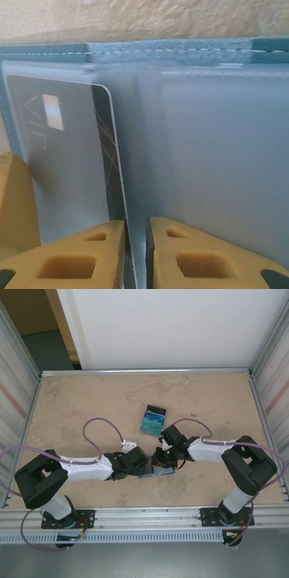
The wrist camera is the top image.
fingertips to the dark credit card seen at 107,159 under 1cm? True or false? False
